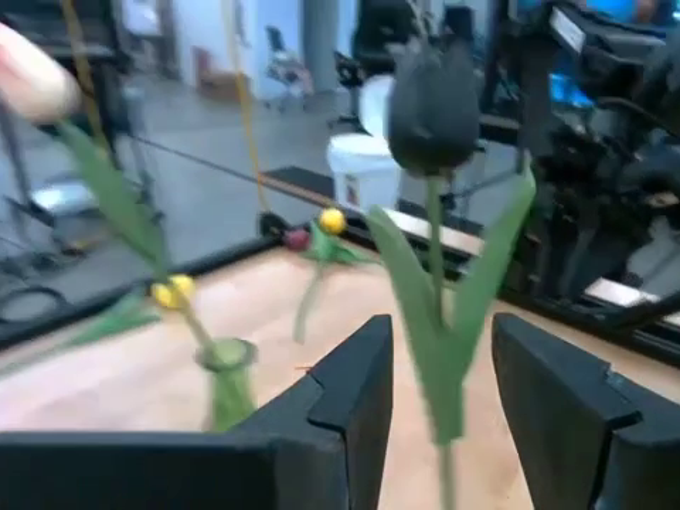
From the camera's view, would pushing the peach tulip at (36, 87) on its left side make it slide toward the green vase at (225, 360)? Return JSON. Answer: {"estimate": "yes"}
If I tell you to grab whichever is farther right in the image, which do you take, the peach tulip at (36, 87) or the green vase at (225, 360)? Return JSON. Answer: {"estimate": "the green vase"}
